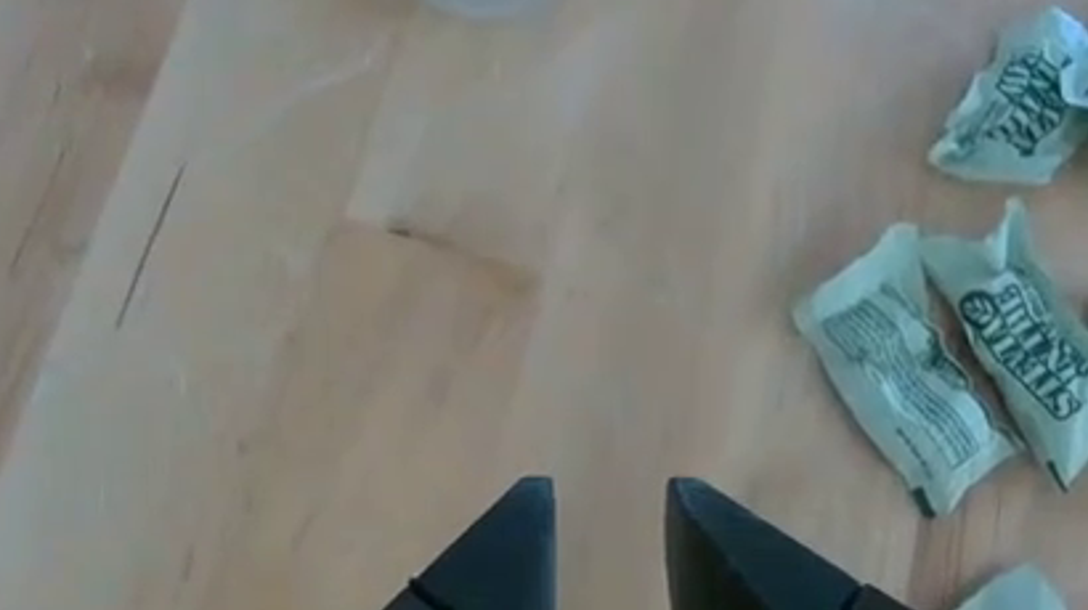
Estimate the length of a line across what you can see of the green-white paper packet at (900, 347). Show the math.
Actual span ≈ 5.0 cm
Edge pixels: (849, 266), (981, 475)
Span in pixels = √((981 - 849)² + (475 - 266)²) = 247 px
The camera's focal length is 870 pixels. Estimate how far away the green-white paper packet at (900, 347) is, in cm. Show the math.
Depth = focal length · actual span / span in pixels = 870 · 5.0 / 247 = 17.6 cm
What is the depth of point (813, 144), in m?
0.19
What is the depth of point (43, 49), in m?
0.18
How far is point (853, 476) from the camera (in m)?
0.18
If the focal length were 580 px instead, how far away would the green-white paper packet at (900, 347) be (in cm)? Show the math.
Depth = focal length · actual span / span in pixels = 580 · 5.0 / 247 = 11.7 cm
